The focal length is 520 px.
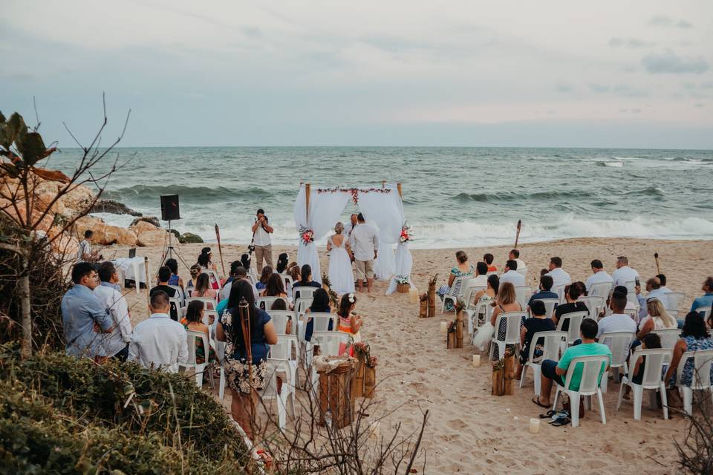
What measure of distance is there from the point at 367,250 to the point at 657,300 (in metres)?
6.26

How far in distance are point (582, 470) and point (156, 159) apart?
235ft

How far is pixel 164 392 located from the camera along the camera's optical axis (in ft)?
10.5

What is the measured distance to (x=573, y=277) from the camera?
42.0 feet

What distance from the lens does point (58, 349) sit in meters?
4.09

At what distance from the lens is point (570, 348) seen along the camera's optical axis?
5309 millimetres

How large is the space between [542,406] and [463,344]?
2201 millimetres

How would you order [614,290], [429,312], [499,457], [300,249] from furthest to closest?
[300,249]
[429,312]
[614,290]
[499,457]

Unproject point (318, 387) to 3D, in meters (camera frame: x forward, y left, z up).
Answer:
(5.22, 0.38, -1.52)

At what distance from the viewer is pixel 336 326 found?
6.53 metres

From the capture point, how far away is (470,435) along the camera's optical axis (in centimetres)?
531

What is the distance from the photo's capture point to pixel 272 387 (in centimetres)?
530

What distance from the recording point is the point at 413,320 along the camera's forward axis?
9.43 m

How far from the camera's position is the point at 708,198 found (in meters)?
33.0

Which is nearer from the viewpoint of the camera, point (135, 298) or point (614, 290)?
point (614, 290)

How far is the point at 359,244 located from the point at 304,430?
656 centimetres

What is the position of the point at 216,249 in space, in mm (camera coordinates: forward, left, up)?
(17062, 4638, -381)

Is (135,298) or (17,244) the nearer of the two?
(17,244)

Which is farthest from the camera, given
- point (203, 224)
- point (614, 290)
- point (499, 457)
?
point (203, 224)

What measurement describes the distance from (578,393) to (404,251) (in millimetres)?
6416

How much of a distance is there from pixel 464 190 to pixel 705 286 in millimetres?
31004

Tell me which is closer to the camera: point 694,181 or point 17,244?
point 17,244

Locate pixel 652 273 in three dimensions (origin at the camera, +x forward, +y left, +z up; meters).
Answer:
(13.39, -7.69, -0.94)
